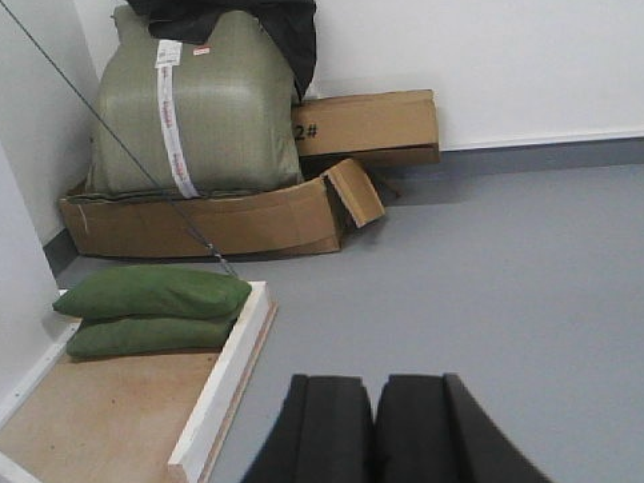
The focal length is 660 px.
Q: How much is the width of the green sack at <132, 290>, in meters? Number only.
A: 0.13
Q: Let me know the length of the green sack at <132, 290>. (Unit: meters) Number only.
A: 0.45
